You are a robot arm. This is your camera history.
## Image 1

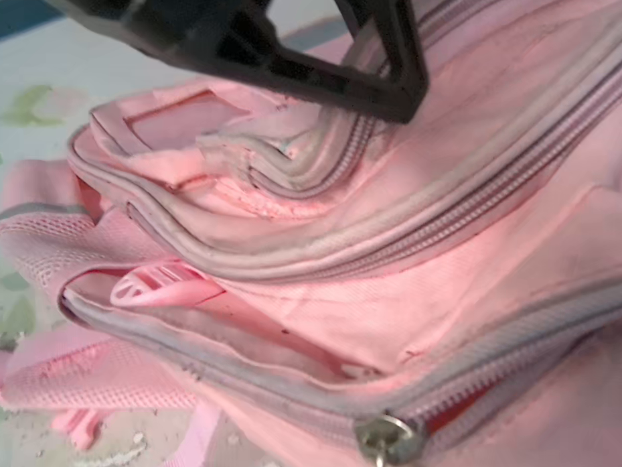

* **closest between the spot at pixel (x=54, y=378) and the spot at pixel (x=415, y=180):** the spot at pixel (x=415, y=180)
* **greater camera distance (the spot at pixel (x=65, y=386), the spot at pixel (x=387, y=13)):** the spot at pixel (x=65, y=386)
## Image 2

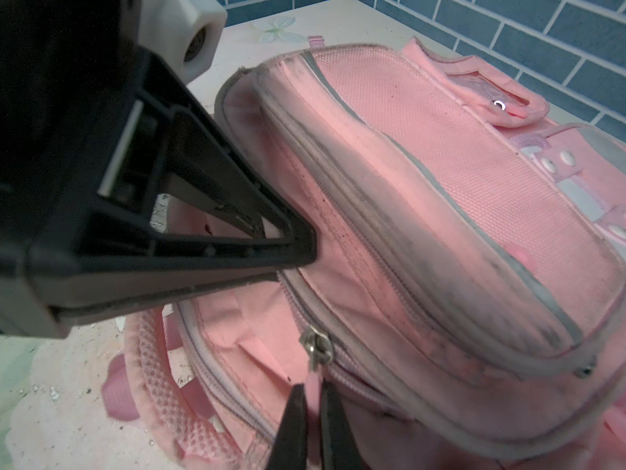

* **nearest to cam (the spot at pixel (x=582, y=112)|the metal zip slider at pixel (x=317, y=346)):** the metal zip slider at pixel (x=317, y=346)
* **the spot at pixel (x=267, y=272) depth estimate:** 10 centimetres
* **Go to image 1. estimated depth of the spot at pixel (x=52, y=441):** 29 centimetres
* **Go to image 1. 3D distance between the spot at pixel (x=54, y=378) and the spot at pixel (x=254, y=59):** 25 centimetres
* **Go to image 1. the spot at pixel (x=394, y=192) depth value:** 14 centimetres
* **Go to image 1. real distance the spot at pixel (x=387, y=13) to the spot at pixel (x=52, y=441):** 30 centimetres
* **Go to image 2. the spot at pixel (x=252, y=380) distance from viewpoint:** 11 centimetres
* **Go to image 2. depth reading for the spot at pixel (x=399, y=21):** 57 centimetres
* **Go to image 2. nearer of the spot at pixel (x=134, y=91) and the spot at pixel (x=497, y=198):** the spot at pixel (x=134, y=91)
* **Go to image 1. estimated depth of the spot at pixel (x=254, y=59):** 10 centimetres
